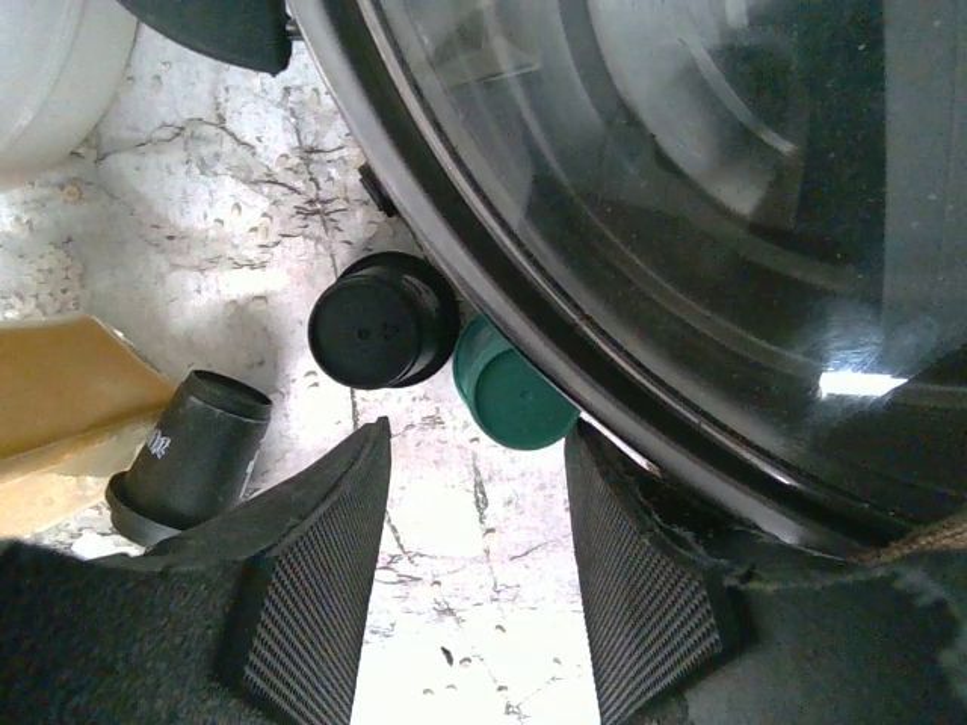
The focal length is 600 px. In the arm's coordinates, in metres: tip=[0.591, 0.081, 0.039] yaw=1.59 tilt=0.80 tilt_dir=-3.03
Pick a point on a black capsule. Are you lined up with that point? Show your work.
Black capsule: pixel (381, 317)
Going straight down, the gripper lands at: (474, 422)
Error right in the picture ≈ -0.015 m
Error up in the picture ≈ 0.030 m
Picture right, in the arm's axes = (cos(yaw), sin(yaw)) = (cos(1.59), sin(1.59)) = (-0.019, 1.000)
Picture up, in the arm's axes = (-sin(yaw), cos(yaw)) = (-1.000, -0.019)
Move = error right × picture right + error up × picture up = -0.015 × (-0.019, 1.000) + 0.030 × (-1.000, -0.019) = (-0.030, -0.016) m
New position = tip + move = (0.591, 0.081) + (-0.030, -0.016) = (0.561, 0.065) m
Length of the move = √((-0.030)² + (-0.016)²) = 0.034 m
Lined up (within 0.02 m)? 0.034 ≥ 0.02, so no
